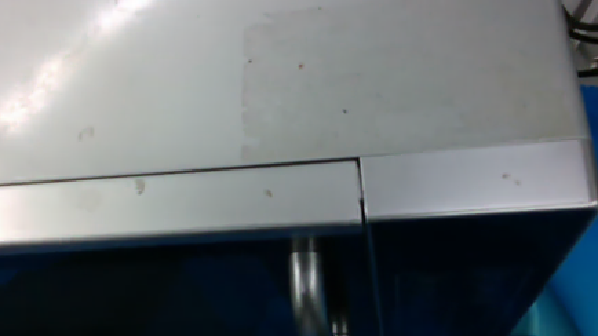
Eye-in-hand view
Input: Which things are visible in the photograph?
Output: A pale grey top with small brown spots, a dark blue front, a shiny metal bar, some black cables and a bright blue object are visible.
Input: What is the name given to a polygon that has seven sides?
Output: A heptagon
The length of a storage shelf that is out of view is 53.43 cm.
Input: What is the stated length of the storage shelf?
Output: The stated length of the storage shelf is 53.43 cm.
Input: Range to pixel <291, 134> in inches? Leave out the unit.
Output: 8.7
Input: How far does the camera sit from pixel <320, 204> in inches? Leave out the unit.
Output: 8.3
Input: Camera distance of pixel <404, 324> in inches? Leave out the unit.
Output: 13.6
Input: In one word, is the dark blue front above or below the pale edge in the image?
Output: Below
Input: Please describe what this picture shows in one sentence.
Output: The picture is a close view of a pale, slightly stained metallic-looking surface with a seamed front edge, above a dark blue front that has a shiny metal bar.
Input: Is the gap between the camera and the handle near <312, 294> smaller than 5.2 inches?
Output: nope
